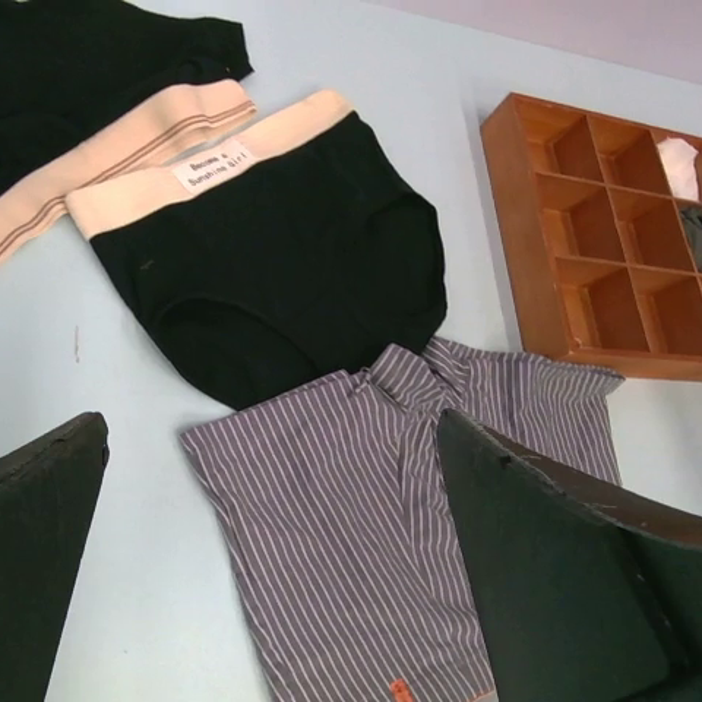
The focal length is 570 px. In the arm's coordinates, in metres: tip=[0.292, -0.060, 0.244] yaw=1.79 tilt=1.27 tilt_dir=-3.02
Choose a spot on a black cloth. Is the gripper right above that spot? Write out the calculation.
Black cloth: at (274, 281)
Spot straight below the gripper: (165, 517)
Gap right in the picture ~ 0.068 m
Gap up in the picture ~ 0.171 m
Picture right, in the arm's axes = (cos(yaw), sin(yaw)) = (cos(1.79), sin(1.79)) = (-0.217, 0.976)
Picture up, in the arm's axes = (-sin(yaw), cos(yaw)) = (-0.976, -0.217)
Move = gap right * picture right + gap up * picture up = 0.068 * (-0.217, 0.976) + 0.171 * (-0.976, -0.217) = (-0.182, 0.029) m
Target = tip + move = (0.292, -0.060) + (-0.182, 0.029) = (0.110, -0.031) m
Length of the move = sqrt((-0.182)**2 + 0.029**2) = 0.184 m
Lined up (within 0.02 m)? 0.184 >= 0.02, so no
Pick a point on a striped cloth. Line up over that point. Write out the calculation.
Striped cloth: at (322, 476)
Spot straight below the gripper: (165, 517)
Gap right in the picture ~ 0.105 m
Gap up in the picture ~ 0.030 m
Picture right, in the arm's axes = (cos(yaw), sin(yaw)) = (cos(1.79), sin(1.79)) = (-0.217, 0.976)
Picture up, in the arm's axes = (-sin(yaw), cos(yaw)) = (-0.976, -0.217)
Move = gap right * picture right + gap up * picture up = 0.105 * (-0.217, 0.976) + 0.030 * (-0.976, -0.217) = (-0.052, 0.096) m
Target = tip + move = (0.292, -0.060) + (-0.052, 0.096) = (0.240, 0.036) m
Length of the move = sqrt((-0.052)**2 + 0.096**2) = 0.109 m
Lined up already (within 0.02 m)? 0.109 >= 0.02, so no
